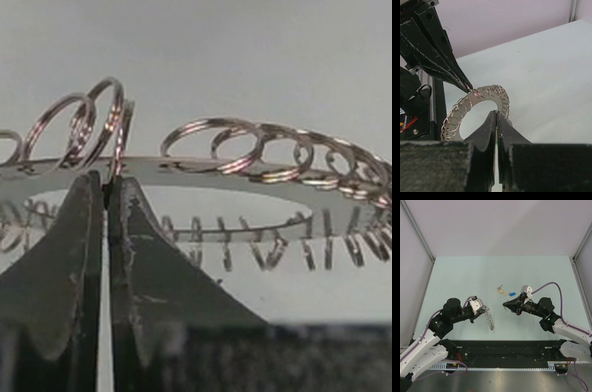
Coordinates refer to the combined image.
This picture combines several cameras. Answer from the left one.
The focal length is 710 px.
For the surface at 181,307 and the surface at 44,110, whose distance to the camera is larger?
[A] the surface at 181,307
[B] the surface at 44,110
Answer:
[B]
How far is the surface at 299,81 located from the surface at 196,350?
[A] 38 in
[B] 22 in
[C] 13 in
[D] 8 in
Answer:
[C]
From where the camera stands, is the surface at 196,350 or the surface at 18,298 closer?
[A] the surface at 196,350
[B] the surface at 18,298
Answer:
[A]
Of the surface at 157,319 and the surface at 299,81, which one is farther from the camera?
[A] the surface at 157,319
[B] the surface at 299,81
Answer:
[B]
Camera-to-surface at 252,298 range?
[A] 13 in
[B] 7 in
Answer:
[A]
Between the surface at 44,110 and the surface at 157,319, how far is it?
[A] 11 in
[B] 16 in
Answer:
[A]
The surface at 252,298 from the surface at 18,298, distance?
[A] 16 in
[B] 26 in
[C] 10 in
Answer:
[C]
